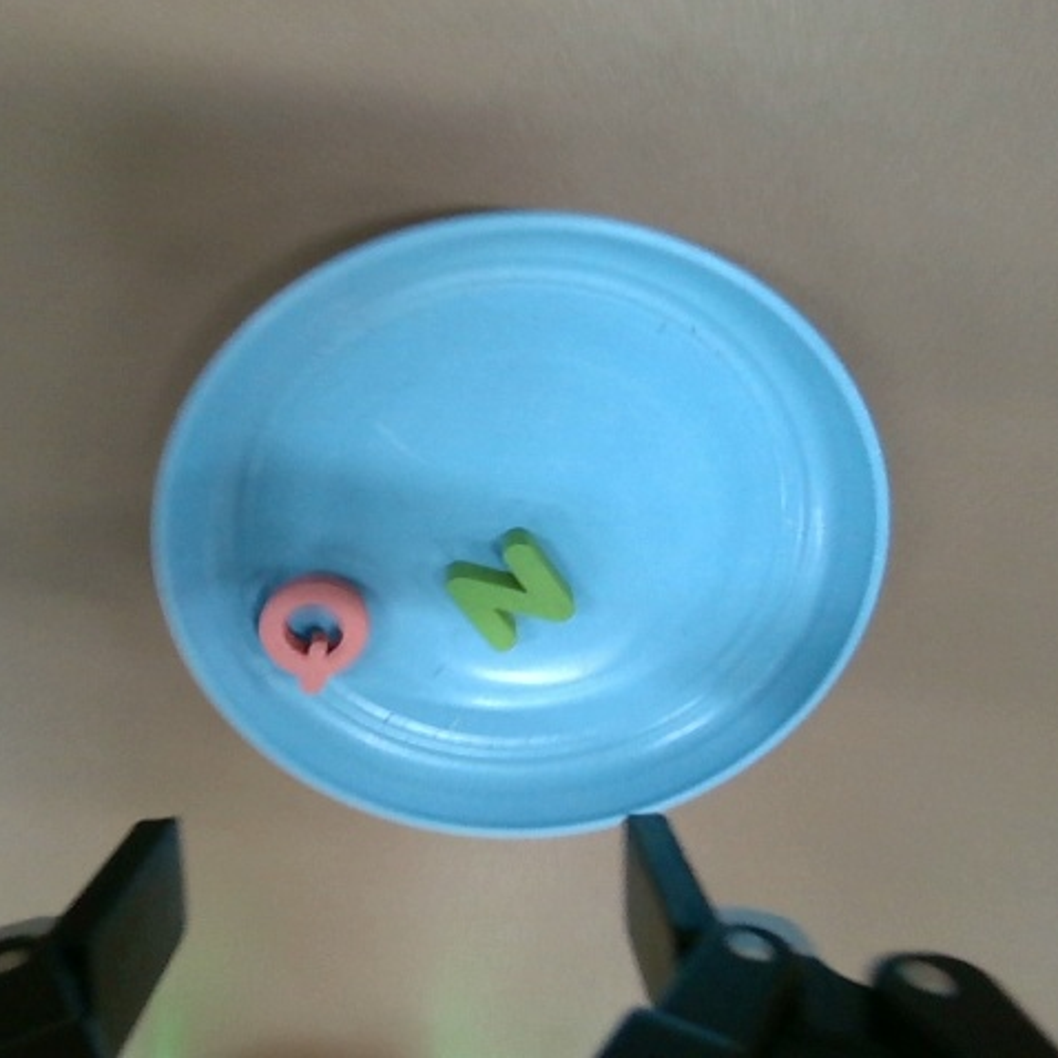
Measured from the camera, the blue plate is 226 millimeters away.
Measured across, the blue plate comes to 192 millimeters.
